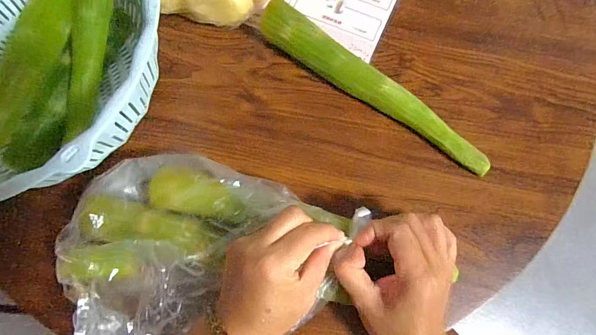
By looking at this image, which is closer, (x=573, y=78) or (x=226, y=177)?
(x=226, y=177)

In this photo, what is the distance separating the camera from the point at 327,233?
279 mm

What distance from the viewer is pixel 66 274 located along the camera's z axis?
11.37 inches

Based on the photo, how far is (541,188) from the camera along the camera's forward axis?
363 millimetres

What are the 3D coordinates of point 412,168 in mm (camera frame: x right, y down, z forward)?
(114, 1, 363)

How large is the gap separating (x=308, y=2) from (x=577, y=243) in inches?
49.11

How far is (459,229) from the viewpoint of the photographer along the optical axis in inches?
14.08

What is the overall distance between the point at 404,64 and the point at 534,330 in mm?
995

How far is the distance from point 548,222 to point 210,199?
0.322m

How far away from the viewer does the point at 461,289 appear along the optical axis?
1.102ft

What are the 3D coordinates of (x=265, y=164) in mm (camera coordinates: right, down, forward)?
(-34, -3, 362)

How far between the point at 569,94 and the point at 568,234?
3.479ft

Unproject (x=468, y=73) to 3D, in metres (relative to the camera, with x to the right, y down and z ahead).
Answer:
(0.185, -0.103, 0.401)

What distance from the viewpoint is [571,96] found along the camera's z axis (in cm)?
38.8

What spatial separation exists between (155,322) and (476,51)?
0.419 m

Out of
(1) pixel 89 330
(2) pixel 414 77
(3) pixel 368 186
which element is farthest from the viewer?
(2) pixel 414 77

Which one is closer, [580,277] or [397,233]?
[397,233]

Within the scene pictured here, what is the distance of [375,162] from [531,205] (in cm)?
15.6

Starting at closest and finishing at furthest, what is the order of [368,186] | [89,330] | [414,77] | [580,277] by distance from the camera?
1. [89,330]
2. [368,186]
3. [414,77]
4. [580,277]

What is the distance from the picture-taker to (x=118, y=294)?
0.906 feet

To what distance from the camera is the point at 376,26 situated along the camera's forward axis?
403 millimetres

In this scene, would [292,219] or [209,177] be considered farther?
[209,177]

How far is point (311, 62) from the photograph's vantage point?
1.195 ft
